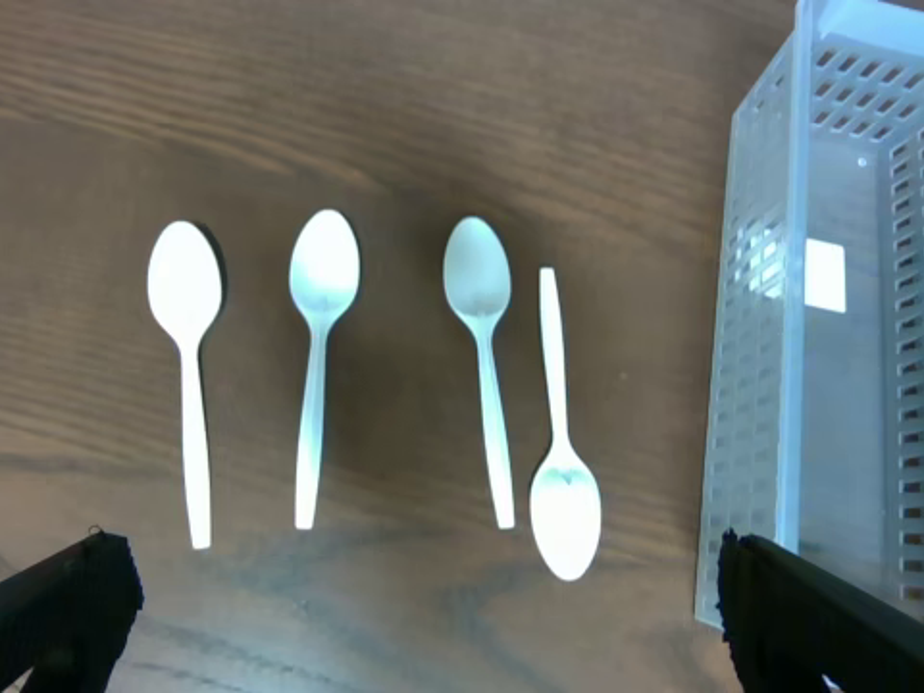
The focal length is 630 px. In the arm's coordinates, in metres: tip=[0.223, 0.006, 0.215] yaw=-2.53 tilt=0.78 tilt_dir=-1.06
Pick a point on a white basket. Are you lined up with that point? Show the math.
White basket: at (871, 430)
Where the gripper would land if it went straight down: (370, 555)
Error right in the image ≈ 0.281 m
Error up in the image ≈ 0.069 m
Image right, in the arm's axes = (cos(yaw), sin(yaw)) = (cos(-2.53), sin(-2.53)) = (-0.819, -0.574)
Image up, in the arm's axes = (-sin(yaw), cos(yaw)) = (0.574, -0.819)
Move = error right × image right + error up × image up = 0.281 × (-0.819, -0.574) + 0.069 × (0.574, -0.819) = (-0.191, -0.218) m
New position = tip + move = (0.223, 0.006) + (-0.191, -0.218) = (0.032, -0.212) m
Distance to move = √((-0.191)² + (-0.218)²) = 0.290 m
Lined up (within 0.02 m)? 0.290 ≥ 0.02, so no
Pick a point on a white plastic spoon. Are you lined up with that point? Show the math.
White plastic spoon: at (181, 278)
Where the gripper would land if it went straight down: (370, 555)
Error right in the image ≈ -0.105 m
Error up in the image ≈ 0.138 m
Image right, in the arm's axes = (cos(yaw), sin(yaw)) = (cos(-2.53), sin(-2.53)) = (-0.819, -0.574)
Image up, in the arm's axes = (-sin(yaw), cos(yaw)) = (0.574, -0.819)
Move = error right × image right + error up × image up = -0.105 × (-0.819, -0.574) + 0.138 × (0.574, -0.819) = (0.165, -0.053) m
New position = tip + move = (0.223, 0.006) + (0.165, -0.053) = (0.388, -0.047) m
Distance to move = √(0.165² + (-0.053)²) = 0.173 m
Lined up (within 0.02 m)? 0.173 ≥ 0.02, so no
